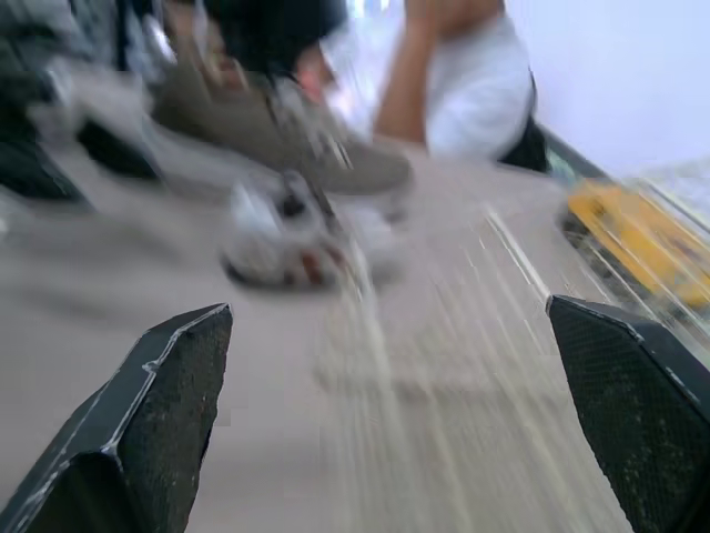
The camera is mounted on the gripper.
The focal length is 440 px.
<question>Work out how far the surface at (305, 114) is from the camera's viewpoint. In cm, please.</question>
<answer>Approximately 41.0 centimeters</answer>
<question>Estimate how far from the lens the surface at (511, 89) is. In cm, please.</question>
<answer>Approximately 72.9 centimeters</answer>
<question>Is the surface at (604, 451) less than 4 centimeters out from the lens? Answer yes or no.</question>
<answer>No</answer>
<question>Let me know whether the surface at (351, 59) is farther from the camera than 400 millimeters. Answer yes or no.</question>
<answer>Yes</answer>
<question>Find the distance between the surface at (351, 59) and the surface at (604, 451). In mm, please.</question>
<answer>Approximately 993 millimeters</answer>
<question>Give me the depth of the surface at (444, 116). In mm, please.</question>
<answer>Approximately 731 millimeters</answer>
